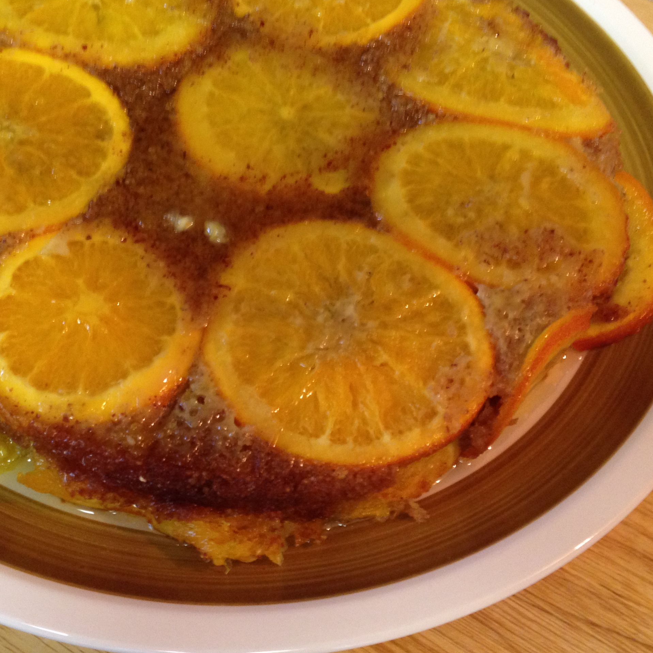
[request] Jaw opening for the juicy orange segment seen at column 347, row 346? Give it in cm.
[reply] 7.2 cm.
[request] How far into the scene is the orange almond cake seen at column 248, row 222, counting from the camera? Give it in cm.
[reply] 28.0 cm.
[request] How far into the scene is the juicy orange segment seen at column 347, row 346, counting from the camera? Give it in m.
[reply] 0.259 m.
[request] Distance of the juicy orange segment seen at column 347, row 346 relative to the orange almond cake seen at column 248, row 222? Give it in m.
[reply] 0.046 m.
